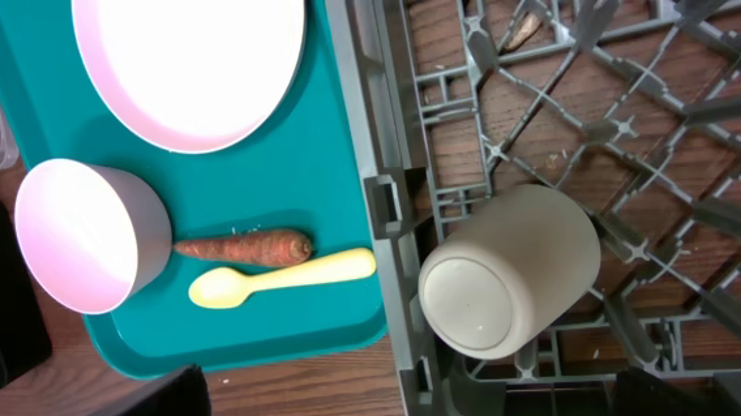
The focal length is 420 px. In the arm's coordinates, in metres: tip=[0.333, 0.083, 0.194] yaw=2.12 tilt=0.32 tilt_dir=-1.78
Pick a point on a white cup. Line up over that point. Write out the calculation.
White cup: pixel (509, 271)
Where the gripper would land: (458, 273)
Offset right in the image ≈ 0.020 m
Offset up in the image ≈ 0.004 m
Image right, in the arm's axes = (cos(yaw), sin(yaw)) = (cos(2.12), sin(2.12)) = (-0.522, 0.853)
Image up, in the arm's axes = (-sin(yaw), cos(yaw)) = (-0.853, -0.522)
Move = offset right × image right + offset up × image up = 0.020 × (-0.522, 0.853) + 0.004 × (-0.853, -0.522) = (-0.014, 0.015) m
Target = tip + move = (0.333, 0.083) + (-0.014, 0.015) = (0.319, 0.098) m
Length of the move = √((-0.014)² + 0.015²) = 0.021 m
Lined up to begin with (within 0.02 m)? 0.021 ≥ 0.02, so no
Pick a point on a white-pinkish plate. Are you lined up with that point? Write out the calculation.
White-pinkish plate: pixel (191, 60)
Where the gripper would land: (458, 273)
Offset right in the image ≈ -0.216 m
Offset up in the image ≈ 0.113 m
Image right, in the arm's axes = (cos(yaw), sin(yaw)) = (cos(2.12), sin(2.12)) = (-0.522, 0.853)
Image up, in the arm's axes = (-sin(yaw), cos(yaw)) = (-0.853, -0.522)
Move = offset right × image right + offset up × image up = -0.216 × (-0.522, 0.853) + 0.113 × (-0.853, -0.522) = (0.016, -0.243) m
Target = tip + move = (0.333, 0.083) + (0.016, -0.243) = (0.349, -0.160) m
Length of the move = √(0.016² + (-0.243)²) = 0.244 m
Lined up (within 0.02 m)? 0.244 ≥ 0.02, so no
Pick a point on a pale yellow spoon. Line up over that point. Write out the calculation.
Pale yellow spoon: pixel (222, 287)
Where the gripper would land: (458, 273)
Offset right in the image ≈ -0.196 m
Offset up in the image ≈ -0.058 m
Image right, in the arm's axes = (cos(yaw), sin(yaw)) = (cos(2.12), sin(2.12)) = (-0.522, 0.853)
Image up, in the arm's axes = (-sin(yaw), cos(yaw)) = (-0.853, -0.522)
Move = offset right × image right + offset up × image up = -0.196 × (-0.522, 0.853) + (-0.058) × (-0.853, -0.522) = (0.152, -0.137) m
Target = tip + move = (0.333, 0.083) + (0.152, -0.137) = (0.485, -0.054) m
Length of the move = √(0.152² + (-0.137)²) = 0.205 m
Lined up to begin with (within 0.02 m)? 0.205 ≥ 0.02, so no
